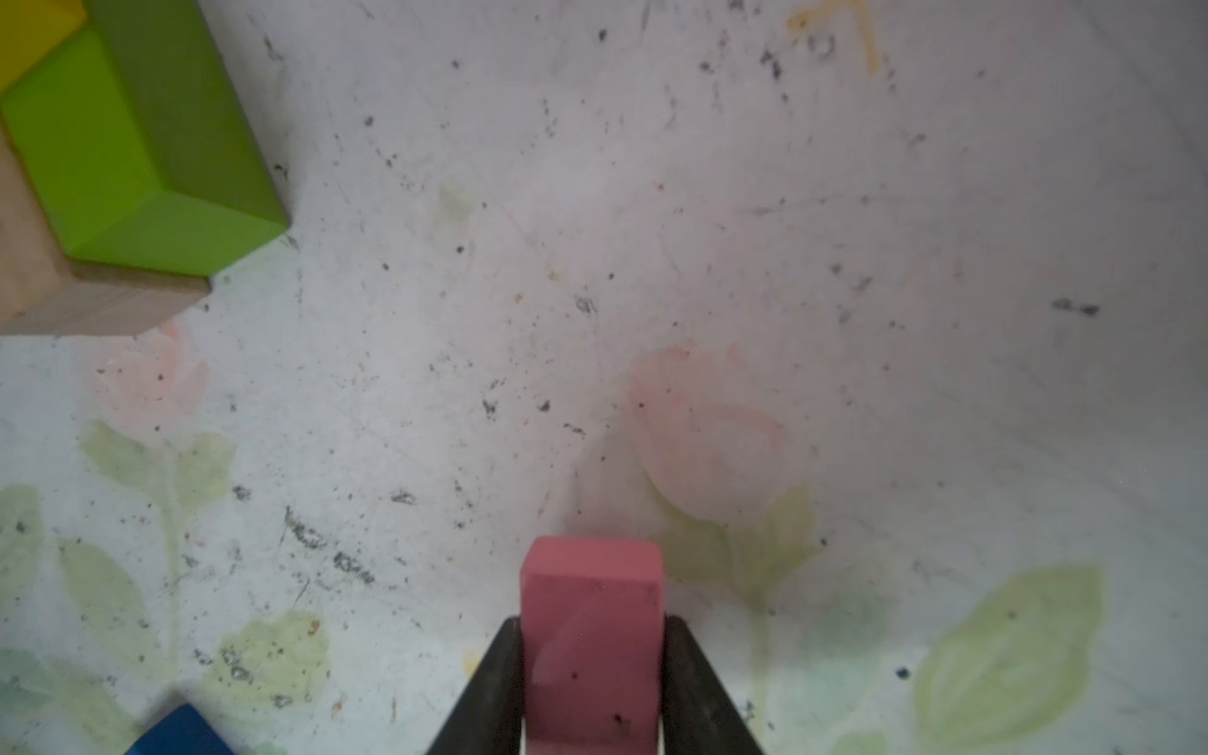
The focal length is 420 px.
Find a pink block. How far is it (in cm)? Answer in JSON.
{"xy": [589, 583], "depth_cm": 8.4}
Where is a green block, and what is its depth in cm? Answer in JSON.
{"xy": [128, 124], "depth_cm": 7.9}
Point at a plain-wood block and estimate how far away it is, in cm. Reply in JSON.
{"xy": [115, 292], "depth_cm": 9.7}
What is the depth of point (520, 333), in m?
0.105
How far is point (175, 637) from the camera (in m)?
0.134
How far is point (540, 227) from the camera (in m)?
0.101
